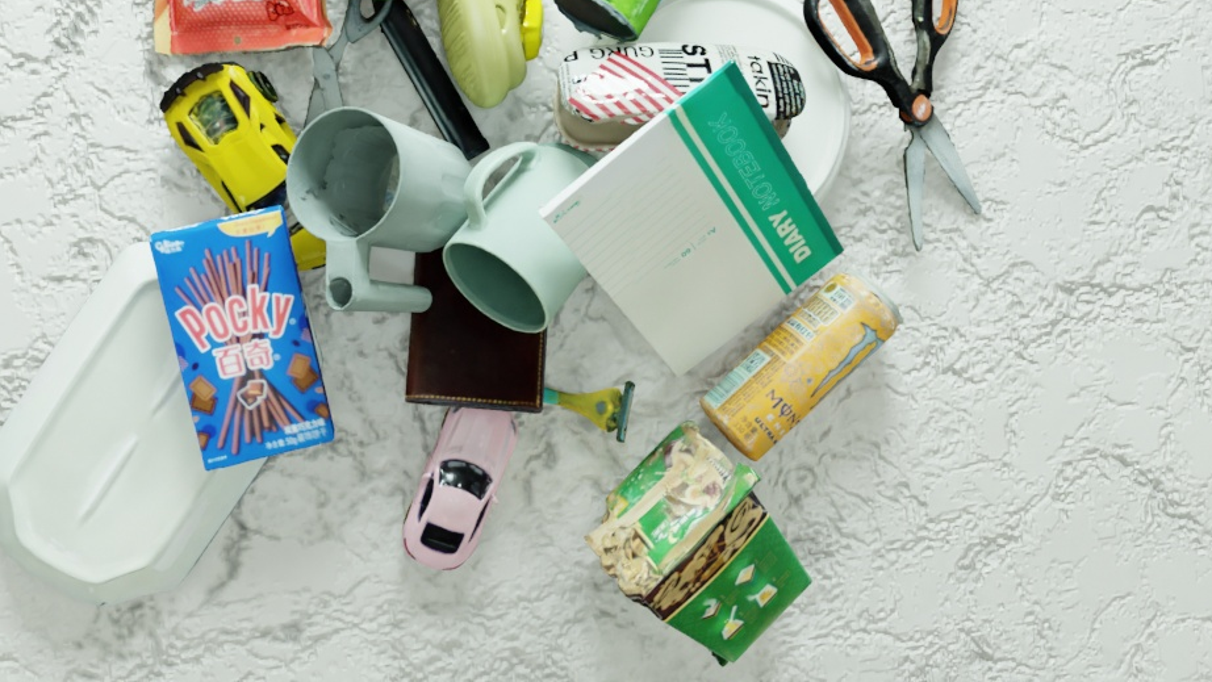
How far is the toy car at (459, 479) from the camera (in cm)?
83.2
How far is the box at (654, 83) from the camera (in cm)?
79.2
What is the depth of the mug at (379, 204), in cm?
76.9
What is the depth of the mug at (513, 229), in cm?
78.6
